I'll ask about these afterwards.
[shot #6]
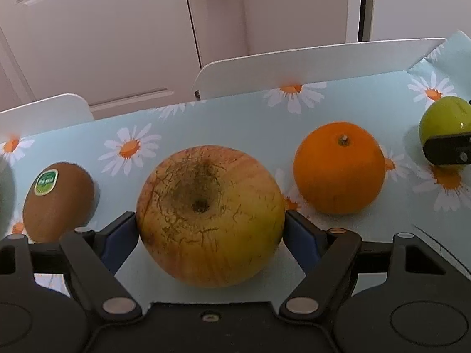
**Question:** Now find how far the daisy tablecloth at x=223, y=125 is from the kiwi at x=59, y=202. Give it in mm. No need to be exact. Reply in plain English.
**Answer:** approx 140 millimeters

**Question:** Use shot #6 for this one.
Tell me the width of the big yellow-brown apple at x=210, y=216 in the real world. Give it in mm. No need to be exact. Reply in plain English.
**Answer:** About 66 millimeters across.

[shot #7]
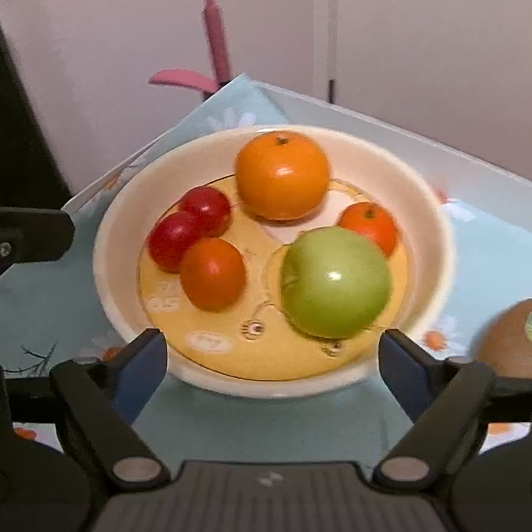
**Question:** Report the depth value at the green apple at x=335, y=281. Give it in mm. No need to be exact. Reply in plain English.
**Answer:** It's roughly 199 millimeters from the lens.

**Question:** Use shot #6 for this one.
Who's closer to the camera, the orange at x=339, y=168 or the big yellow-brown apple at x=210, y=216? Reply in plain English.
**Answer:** The big yellow-brown apple is closest.

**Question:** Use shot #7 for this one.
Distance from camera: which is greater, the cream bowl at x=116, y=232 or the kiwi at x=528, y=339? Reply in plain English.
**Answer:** The cream bowl is further away.

